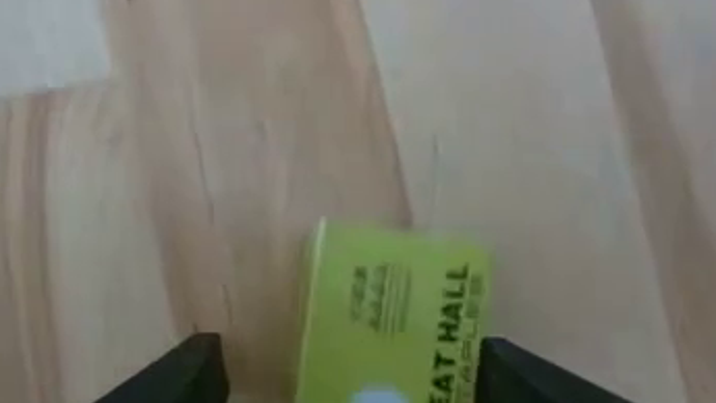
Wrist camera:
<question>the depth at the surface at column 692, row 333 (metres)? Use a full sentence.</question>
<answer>The surface at column 692, row 333 appears at a camera distance of 0.132m.</answer>
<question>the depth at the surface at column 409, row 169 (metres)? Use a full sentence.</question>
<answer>The surface at column 409, row 169 appears at a camera distance of 0.120m.</answer>
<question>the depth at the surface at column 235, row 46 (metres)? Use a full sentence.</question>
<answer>The surface at column 235, row 46 appears at a camera distance of 0.113m.</answer>
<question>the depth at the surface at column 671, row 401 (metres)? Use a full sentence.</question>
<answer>The surface at column 671, row 401 appears at a camera distance of 0.129m.</answer>
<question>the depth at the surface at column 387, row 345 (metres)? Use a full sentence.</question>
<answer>The surface at column 387, row 345 appears at a camera distance of 0.099m.</answer>
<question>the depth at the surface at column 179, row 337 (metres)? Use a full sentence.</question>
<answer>The surface at column 179, row 337 appears at a camera distance of 0.105m.</answer>
